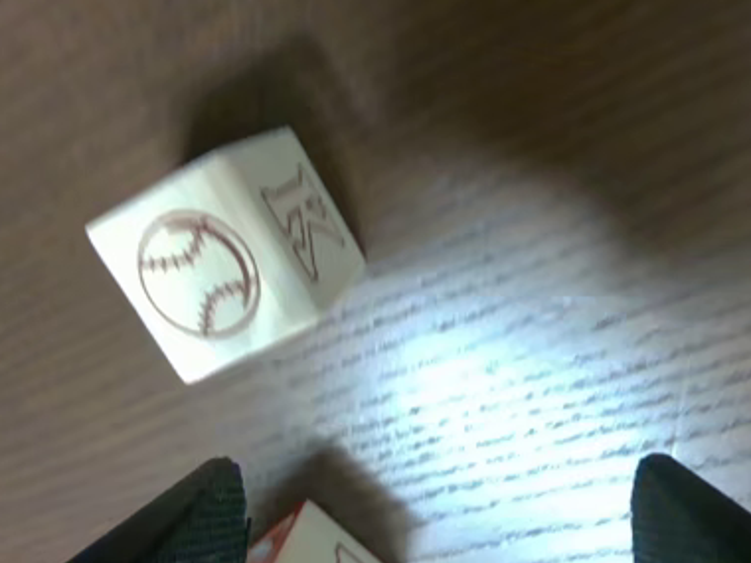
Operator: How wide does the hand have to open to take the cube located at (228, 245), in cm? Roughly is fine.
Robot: 4 centimeters
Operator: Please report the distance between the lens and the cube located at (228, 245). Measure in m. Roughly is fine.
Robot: 0.10 meters
